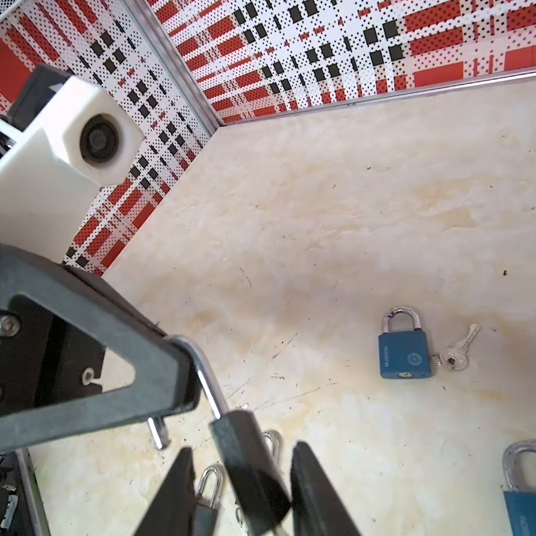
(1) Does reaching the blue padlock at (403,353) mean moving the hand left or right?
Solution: Right.
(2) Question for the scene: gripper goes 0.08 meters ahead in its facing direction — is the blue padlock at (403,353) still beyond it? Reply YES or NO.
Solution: YES.
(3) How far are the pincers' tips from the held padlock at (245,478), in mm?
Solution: Approximately 13 millimeters.
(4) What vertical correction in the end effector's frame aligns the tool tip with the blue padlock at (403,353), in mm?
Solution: Down 84 millimeters.
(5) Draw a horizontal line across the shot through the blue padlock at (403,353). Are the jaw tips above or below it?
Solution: Below.
